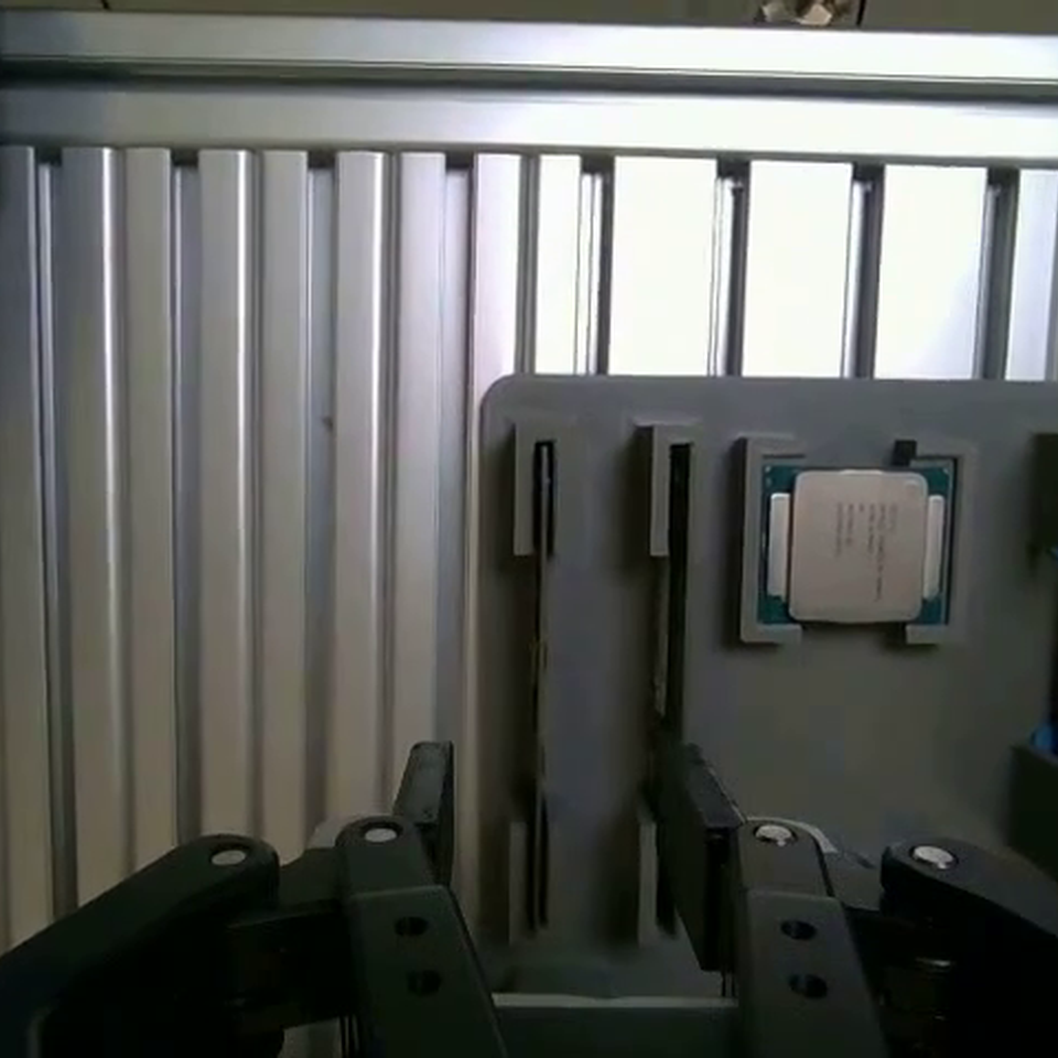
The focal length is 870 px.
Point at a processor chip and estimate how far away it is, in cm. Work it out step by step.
Location: (856, 519)
Endpoints: (856, 623), (861, 471)
Span in pixels = √((861 - 856)² + (623 - 471)²) = 152 px
True span ≈ 4.2 cm
Distance = focal length · true span / span in pixels = 870 · 4.2 / 152 = 24.0 cm
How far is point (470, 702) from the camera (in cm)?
26.3
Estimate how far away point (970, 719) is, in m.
0.257
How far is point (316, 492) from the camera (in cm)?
26.1
